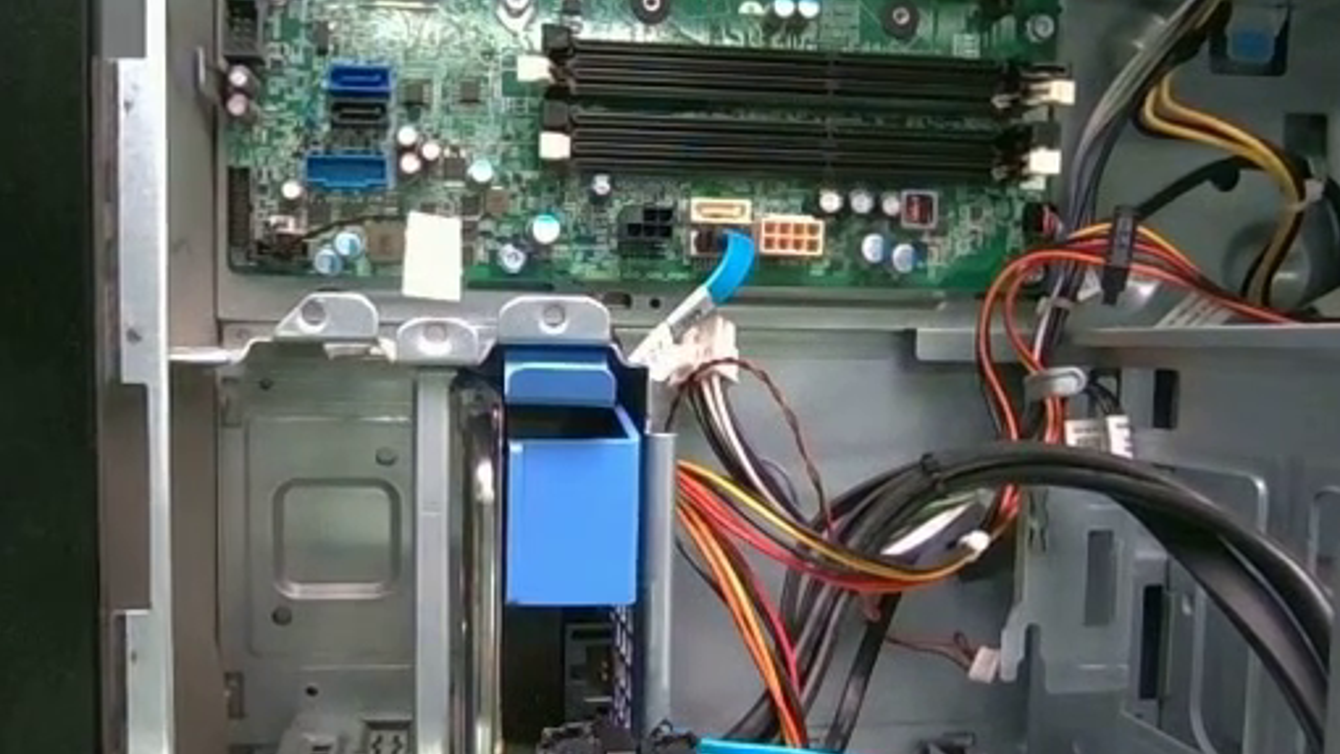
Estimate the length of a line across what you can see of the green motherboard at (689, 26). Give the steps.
Physical size ~ 24.0 cm
Opposite edges: (224, 26), (1057, 26)
Size in pixels = 1057 - 224 = 833 px
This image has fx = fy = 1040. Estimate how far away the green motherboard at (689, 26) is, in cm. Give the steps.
Depth = focal length * physical size / size in pixels = 1040 * 24.0 / 833 = 30.0 cm
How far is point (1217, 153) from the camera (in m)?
0.326
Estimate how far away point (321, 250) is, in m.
0.283
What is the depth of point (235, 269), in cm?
28.9
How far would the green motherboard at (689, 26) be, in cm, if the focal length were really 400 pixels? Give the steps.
Depth = focal length * physical size / size in pixels = 400 * 24.0 / 833 = 11.5 cm
